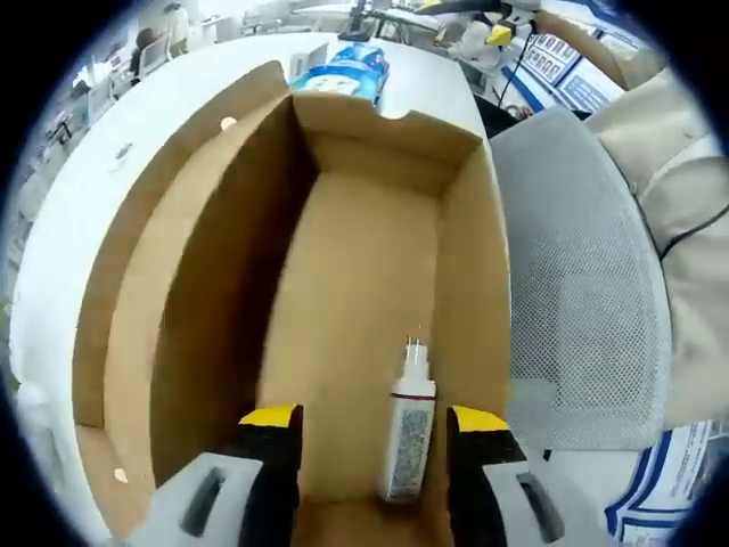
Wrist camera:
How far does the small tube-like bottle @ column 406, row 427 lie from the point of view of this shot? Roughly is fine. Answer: ~0.13 metres.
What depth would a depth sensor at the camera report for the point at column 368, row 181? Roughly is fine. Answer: ~0.21 metres.
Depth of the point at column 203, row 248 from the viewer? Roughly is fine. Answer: ~0.09 metres.
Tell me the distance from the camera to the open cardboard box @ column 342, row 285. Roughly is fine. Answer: ~0.18 metres.
